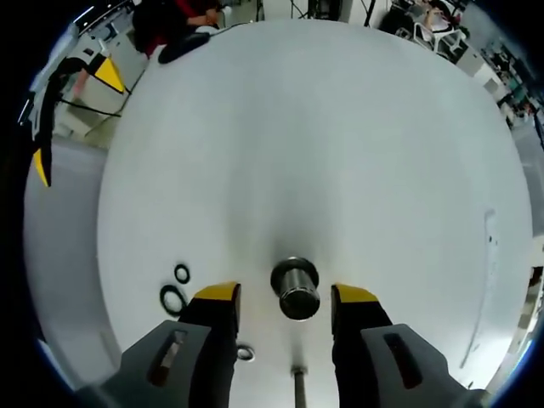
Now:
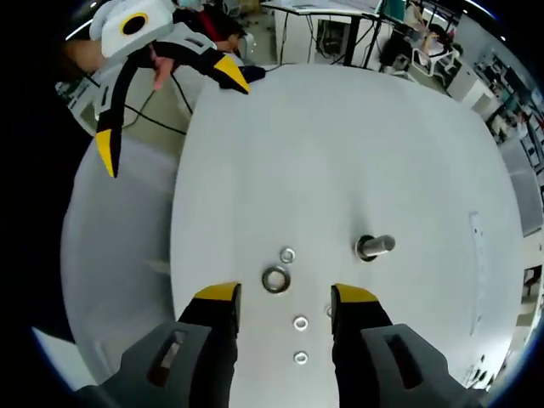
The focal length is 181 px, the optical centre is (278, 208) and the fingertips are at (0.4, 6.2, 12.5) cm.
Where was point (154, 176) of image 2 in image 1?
[84, 173]
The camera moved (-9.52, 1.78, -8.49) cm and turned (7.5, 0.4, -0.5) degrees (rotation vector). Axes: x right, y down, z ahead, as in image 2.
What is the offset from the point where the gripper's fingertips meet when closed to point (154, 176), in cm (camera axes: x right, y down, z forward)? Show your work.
Match in image 1: (84, 173)
Lens distortion: too large to triangulate
Estimated depth ≈ 24.3 cm
Right of the camera ≈ -20.4 cm
Down from the camera ≈ -5.2 cm
Offset = (right, down, depth) − fingertips = (-20.4, -5.2, 24.3) − (0.4, 6.2, 12.5) = (-20.8, -11.4, 11.8) cm
Would the fingertips close on that exact spot? no
